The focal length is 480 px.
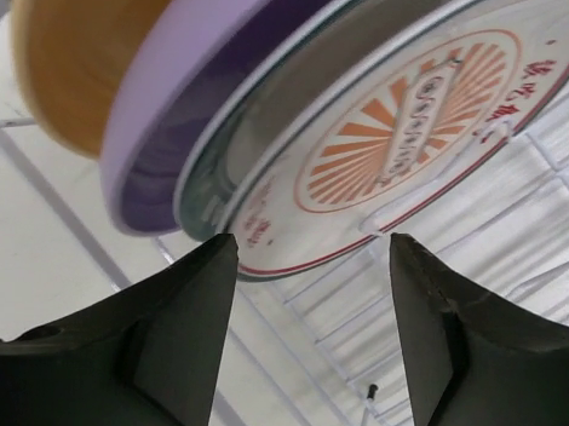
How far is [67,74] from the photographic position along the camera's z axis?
0.509 ft

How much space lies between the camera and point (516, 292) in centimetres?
28.1

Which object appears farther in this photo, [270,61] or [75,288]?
[75,288]

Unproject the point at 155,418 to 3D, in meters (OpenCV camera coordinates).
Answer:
(-0.023, 0.036, 0.088)

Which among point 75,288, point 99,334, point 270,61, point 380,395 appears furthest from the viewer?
point 75,288

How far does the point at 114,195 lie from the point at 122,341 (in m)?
0.063

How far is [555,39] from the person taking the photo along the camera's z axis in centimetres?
16.0

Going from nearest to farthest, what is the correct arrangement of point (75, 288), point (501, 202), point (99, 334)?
point (99, 334), point (501, 202), point (75, 288)

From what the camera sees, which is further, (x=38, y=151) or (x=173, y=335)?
(x=38, y=151)

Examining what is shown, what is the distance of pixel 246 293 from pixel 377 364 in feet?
0.322

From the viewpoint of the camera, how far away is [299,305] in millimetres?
315

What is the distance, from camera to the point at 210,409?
125 millimetres

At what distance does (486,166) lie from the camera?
0.272 metres

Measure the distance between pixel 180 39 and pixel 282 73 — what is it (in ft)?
0.084

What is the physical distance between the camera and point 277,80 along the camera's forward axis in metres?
0.116

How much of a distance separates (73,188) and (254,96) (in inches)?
10.27

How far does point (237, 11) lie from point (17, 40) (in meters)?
0.065

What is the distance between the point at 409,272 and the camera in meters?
0.109

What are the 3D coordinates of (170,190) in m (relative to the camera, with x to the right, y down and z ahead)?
(-0.035, -0.007, 0.150)

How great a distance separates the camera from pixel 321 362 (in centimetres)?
31.9

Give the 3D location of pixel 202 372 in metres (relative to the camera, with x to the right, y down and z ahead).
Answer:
(-0.019, 0.038, 0.118)

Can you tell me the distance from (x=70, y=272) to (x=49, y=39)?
0.810 feet
